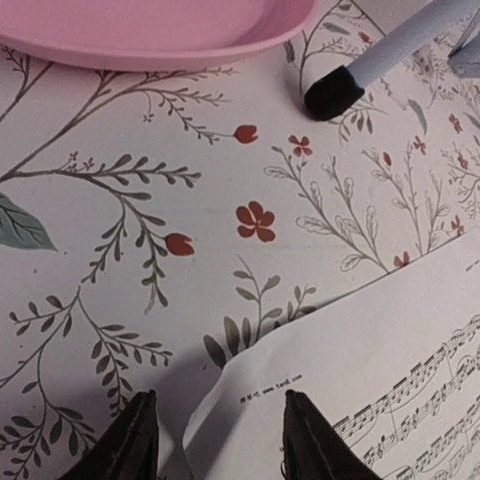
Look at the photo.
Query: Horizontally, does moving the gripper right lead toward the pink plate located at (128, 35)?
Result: no
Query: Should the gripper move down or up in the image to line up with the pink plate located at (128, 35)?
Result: up
